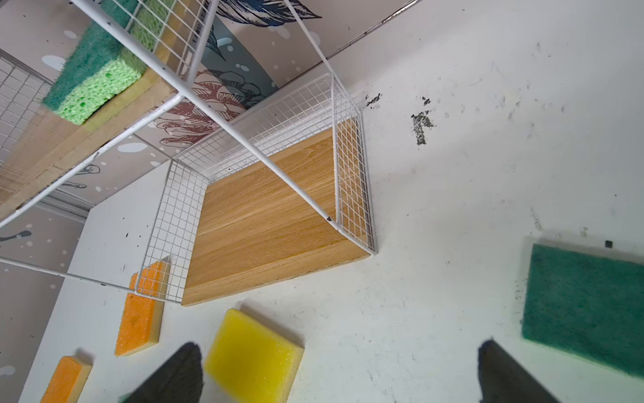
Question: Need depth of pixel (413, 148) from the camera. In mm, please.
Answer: Depth: 360 millimetres.

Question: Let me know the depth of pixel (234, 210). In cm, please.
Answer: Pixel (234, 210) sits about 47.8 centimetres away.

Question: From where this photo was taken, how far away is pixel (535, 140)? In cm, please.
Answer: About 28.7 centimetres.

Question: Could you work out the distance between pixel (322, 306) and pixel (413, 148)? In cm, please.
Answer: Roughly 19.9 centimetres.

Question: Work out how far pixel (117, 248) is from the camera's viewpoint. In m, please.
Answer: Estimated at 0.664 metres.

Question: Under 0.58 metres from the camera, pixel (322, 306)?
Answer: yep

